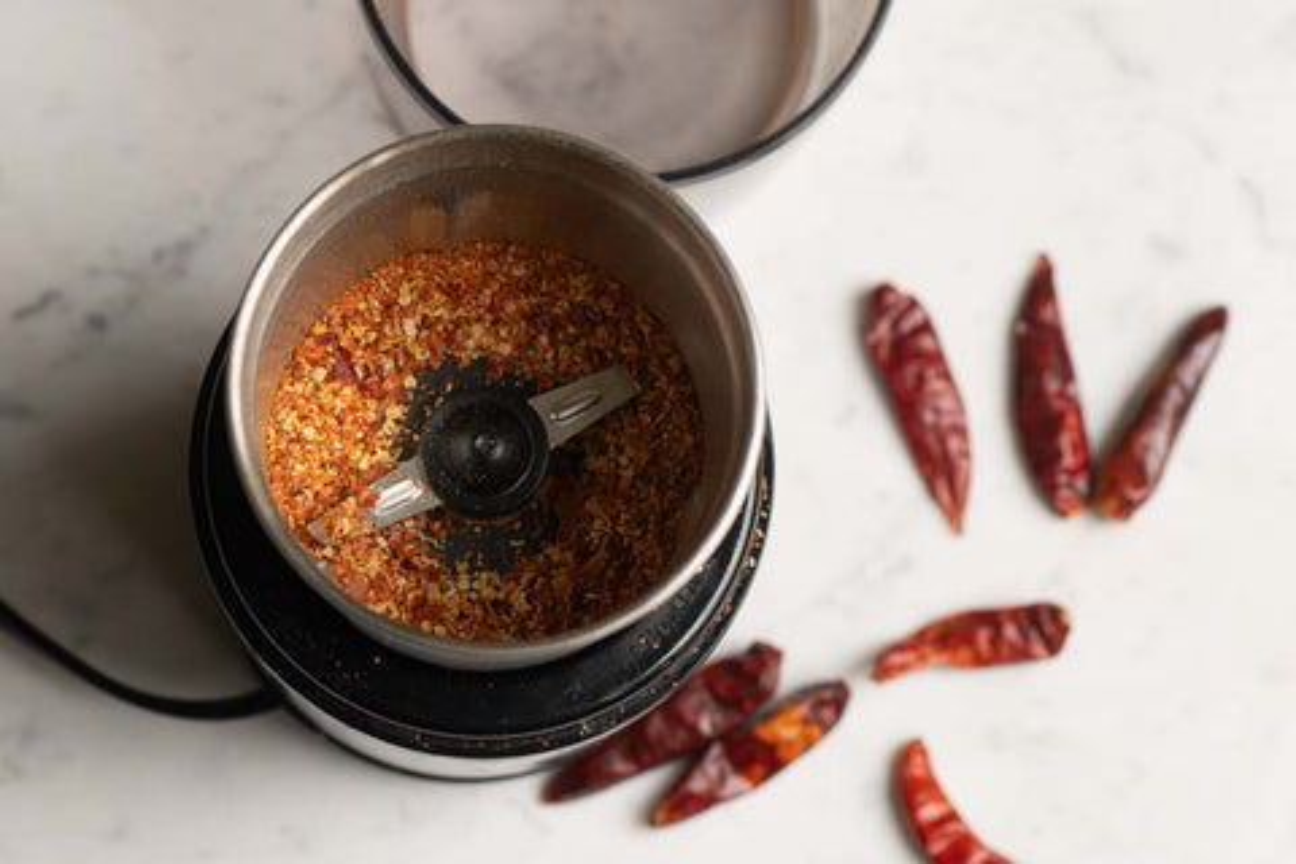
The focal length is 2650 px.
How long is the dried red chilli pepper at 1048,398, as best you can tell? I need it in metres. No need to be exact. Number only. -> 0.05
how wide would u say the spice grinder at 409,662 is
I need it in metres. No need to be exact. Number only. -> 0.10
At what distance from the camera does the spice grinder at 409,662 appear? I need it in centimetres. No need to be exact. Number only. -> 47
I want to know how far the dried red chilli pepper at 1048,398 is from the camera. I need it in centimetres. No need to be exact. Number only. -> 55
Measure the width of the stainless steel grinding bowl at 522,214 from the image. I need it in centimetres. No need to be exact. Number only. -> 9
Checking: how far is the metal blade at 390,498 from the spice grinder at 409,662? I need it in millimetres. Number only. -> 36
